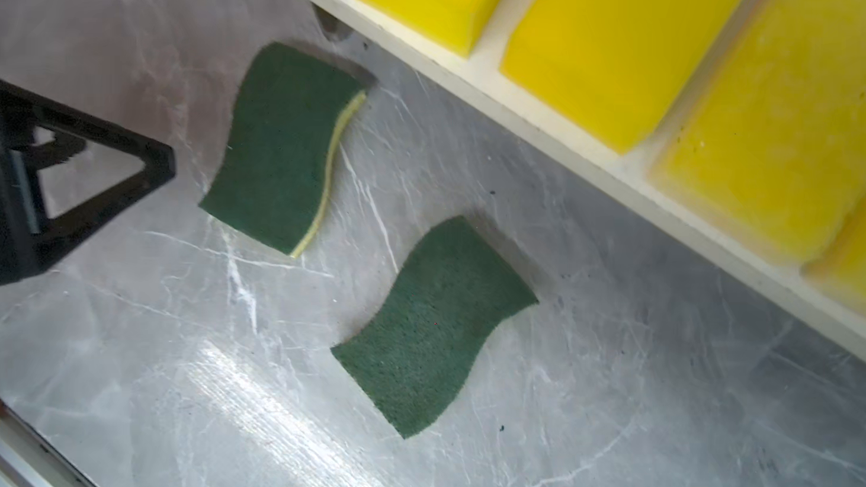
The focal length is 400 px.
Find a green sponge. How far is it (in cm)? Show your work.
Location: (455, 291)
Edge pixels: (370, 397), (494, 252)
Size in the image = √((494 − 370)² + (397 − 252)²) = 191 px
True size ≈ 10.8 cm
Distance = focal length × true size / size in the image = 400 × 10.8 / 191 = 22.6 cm
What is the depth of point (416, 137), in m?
0.265
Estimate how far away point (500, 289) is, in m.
0.230
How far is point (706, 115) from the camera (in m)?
0.165
